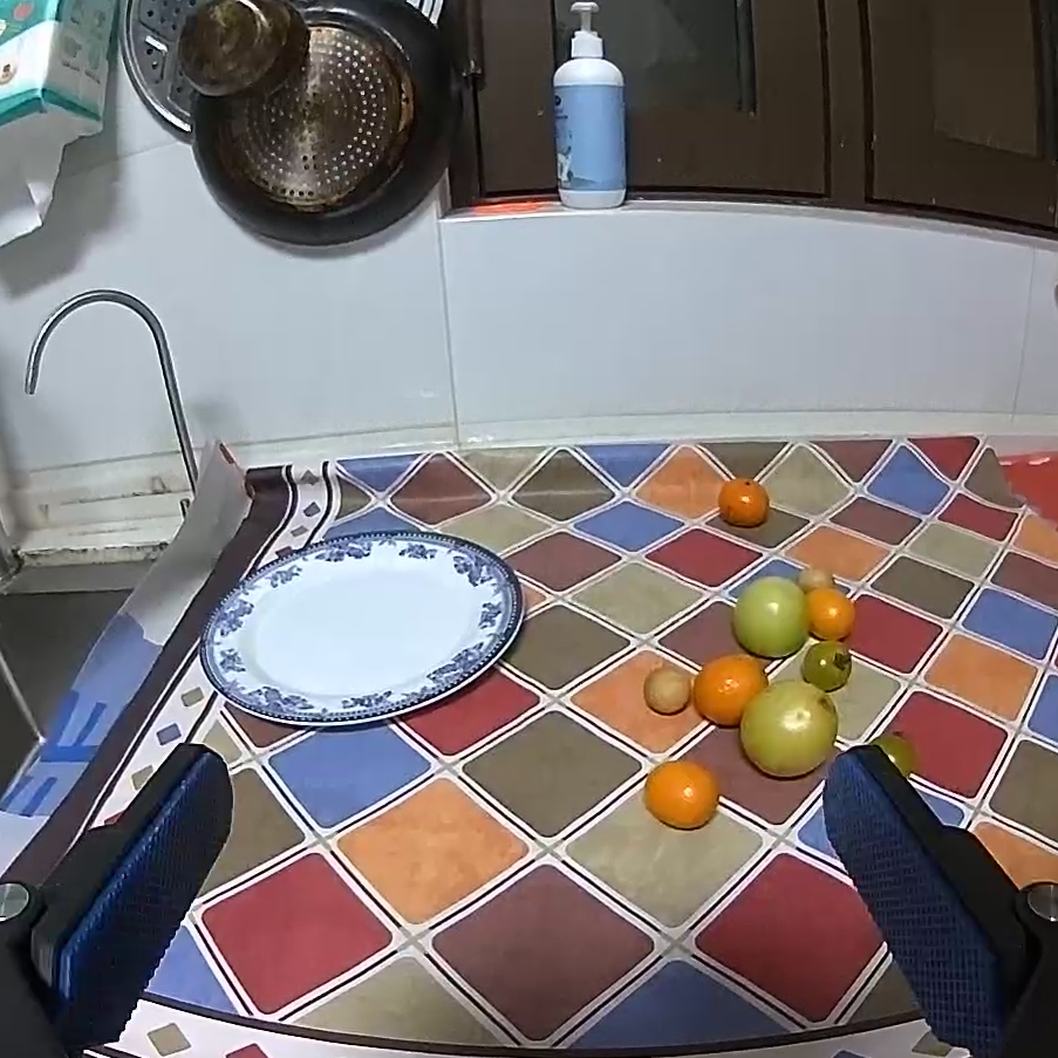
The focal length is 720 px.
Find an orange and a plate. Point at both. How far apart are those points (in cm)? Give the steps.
Orange: at (682, 793), depth: about 31.1 cm
Plate: at (369, 625), depth: about 47.7 cm
Gap in the image plane: about 18.7 cm
Depth gap = 47.7 - 31.1 = 16.6 cm
Straight-line distance = sqrt(gap in the image plane^2 + depth gap^2) = sqrt(18.7^2 + 16.6^2) = 25.0 cm
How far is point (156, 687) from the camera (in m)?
0.432
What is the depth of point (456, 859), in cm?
30.9
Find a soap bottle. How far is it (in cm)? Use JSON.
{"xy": [591, 90], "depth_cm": 50.7}
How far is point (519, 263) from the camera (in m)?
0.579
